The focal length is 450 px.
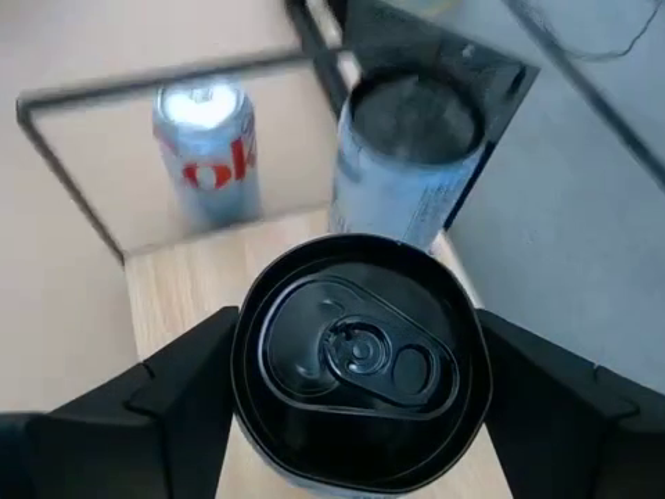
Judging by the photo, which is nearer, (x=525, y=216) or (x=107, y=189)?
(x=107, y=189)

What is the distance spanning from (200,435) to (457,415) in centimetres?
4.9

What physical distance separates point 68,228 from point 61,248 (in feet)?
0.064

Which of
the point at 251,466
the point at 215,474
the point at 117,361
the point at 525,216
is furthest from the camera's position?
the point at 525,216

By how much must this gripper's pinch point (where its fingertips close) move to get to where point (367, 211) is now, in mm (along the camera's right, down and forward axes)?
(8, -34, 69)

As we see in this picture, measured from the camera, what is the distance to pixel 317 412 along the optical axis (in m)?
0.087

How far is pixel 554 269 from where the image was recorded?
126.0 centimetres

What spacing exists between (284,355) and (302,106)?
0.388m

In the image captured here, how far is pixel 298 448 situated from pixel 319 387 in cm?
1.2

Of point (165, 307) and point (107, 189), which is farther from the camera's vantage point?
point (107, 189)

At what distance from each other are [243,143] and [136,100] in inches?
8.62

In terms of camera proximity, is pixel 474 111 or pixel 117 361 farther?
pixel 117 361

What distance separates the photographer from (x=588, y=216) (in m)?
1.359

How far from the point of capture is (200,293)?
0.293 m

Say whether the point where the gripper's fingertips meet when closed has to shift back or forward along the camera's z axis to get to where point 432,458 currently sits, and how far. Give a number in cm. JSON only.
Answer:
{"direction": "back", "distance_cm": 2.4}

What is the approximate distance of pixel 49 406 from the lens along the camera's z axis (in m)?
0.294

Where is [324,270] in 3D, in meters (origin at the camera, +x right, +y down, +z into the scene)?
(-0.002, 0.005, 0.100)

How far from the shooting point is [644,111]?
160.7 cm

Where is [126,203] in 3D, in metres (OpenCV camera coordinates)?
(-0.176, -0.040, 0.374)

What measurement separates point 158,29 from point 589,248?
4.129ft

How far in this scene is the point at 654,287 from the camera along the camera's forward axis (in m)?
1.248

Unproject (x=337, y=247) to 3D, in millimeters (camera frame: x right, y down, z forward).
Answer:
(1, 0, 101)

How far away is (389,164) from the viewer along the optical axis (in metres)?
0.155

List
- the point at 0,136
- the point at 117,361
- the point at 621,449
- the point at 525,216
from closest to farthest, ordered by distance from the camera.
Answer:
1. the point at 621,449
2. the point at 117,361
3. the point at 0,136
4. the point at 525,216

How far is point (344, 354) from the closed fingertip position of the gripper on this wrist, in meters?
0.018

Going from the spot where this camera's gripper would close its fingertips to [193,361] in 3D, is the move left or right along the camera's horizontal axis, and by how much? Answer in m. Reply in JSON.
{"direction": "left", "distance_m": 0.029}

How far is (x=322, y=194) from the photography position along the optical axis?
388 mm
